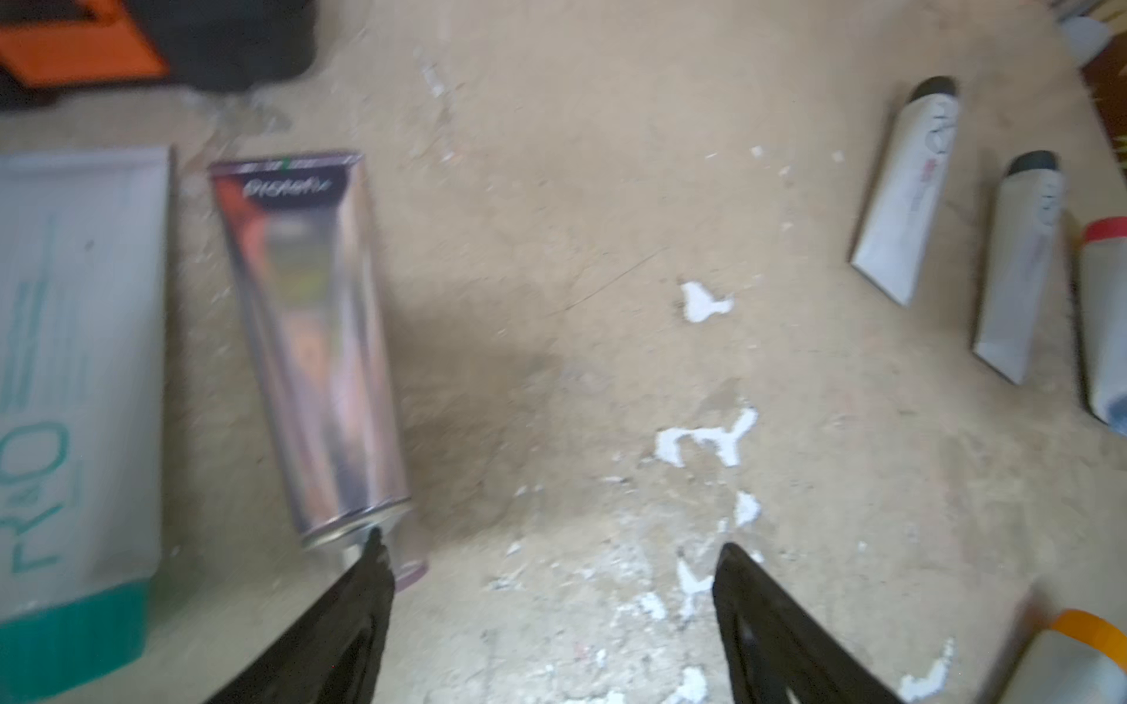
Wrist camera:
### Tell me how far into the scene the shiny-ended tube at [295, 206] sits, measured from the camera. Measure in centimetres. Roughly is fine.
15 cm.

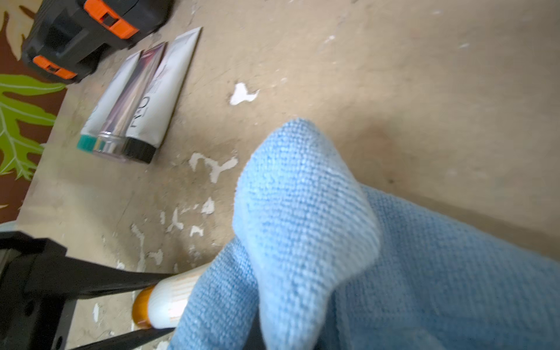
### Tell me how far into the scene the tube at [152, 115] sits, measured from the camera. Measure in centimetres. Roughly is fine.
20 cm.

